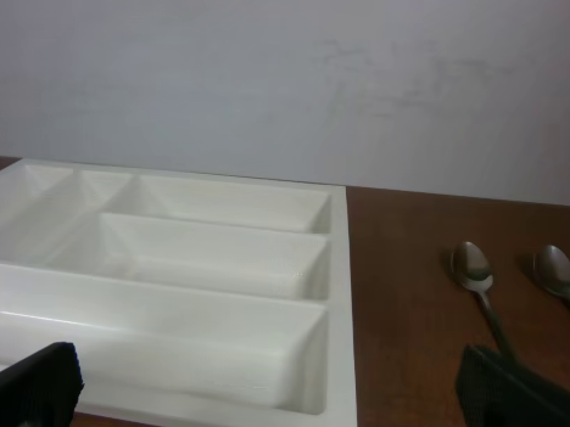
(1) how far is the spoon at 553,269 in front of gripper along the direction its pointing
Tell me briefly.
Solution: Around 278 mm forward.
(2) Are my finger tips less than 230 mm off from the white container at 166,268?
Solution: No.
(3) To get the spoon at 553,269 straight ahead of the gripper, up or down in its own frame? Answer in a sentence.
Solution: In the gripper frame, the vertical direction toward the spoon at 553,269 is down.
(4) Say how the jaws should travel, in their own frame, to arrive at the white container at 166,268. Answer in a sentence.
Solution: It's 106 mm to the left, 151 mm down and 286 mm forward in the gripper's frame.
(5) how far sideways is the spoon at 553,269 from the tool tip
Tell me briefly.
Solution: From here, 298 mm to the right.
